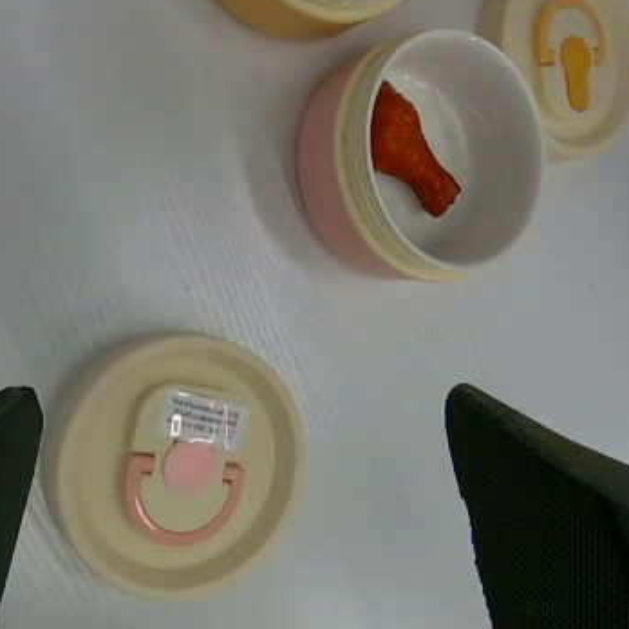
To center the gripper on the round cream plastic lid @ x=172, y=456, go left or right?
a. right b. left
b. left

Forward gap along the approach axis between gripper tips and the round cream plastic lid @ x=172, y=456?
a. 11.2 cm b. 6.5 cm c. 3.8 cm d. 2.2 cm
b. 6.5 cm

